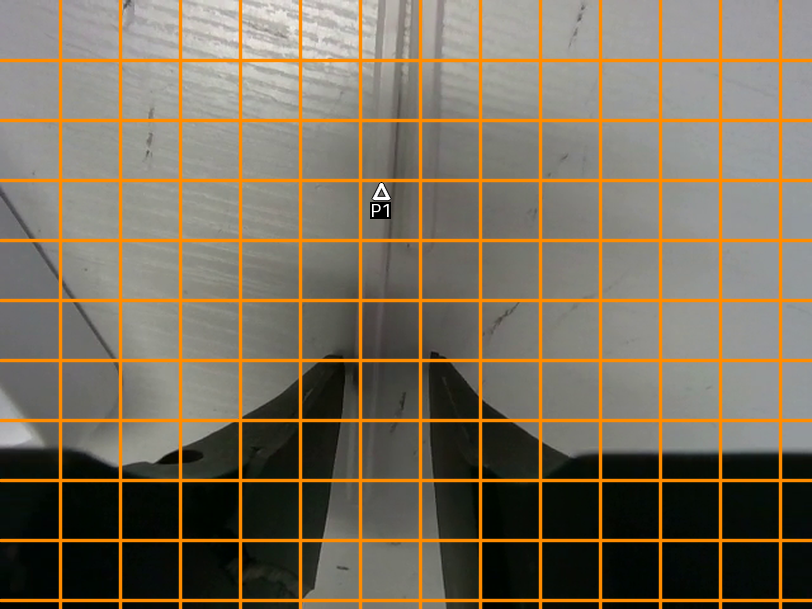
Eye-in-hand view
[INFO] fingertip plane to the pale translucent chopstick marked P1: 2.7 centimetres.
